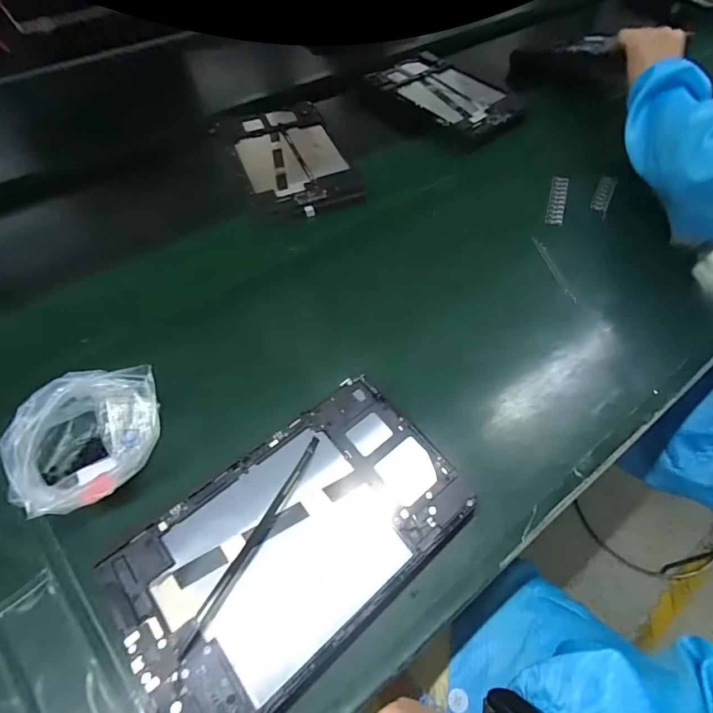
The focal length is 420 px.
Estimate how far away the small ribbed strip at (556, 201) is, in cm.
56.4
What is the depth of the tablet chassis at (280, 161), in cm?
58.7
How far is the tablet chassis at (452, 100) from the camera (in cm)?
67.8
